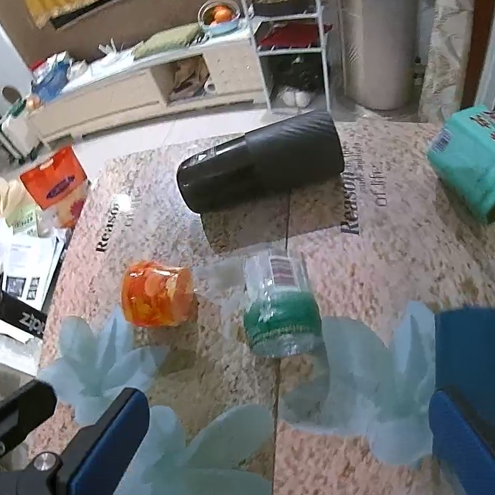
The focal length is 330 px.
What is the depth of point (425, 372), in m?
0.28
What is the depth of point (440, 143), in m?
0.29
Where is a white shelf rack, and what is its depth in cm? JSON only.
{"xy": [264, 19], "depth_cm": 107.1}
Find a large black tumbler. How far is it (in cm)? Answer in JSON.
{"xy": [294, 152], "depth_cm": 31.7}
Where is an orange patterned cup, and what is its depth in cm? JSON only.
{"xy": [156, 292], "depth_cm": 28.4}
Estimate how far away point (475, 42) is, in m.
0.92
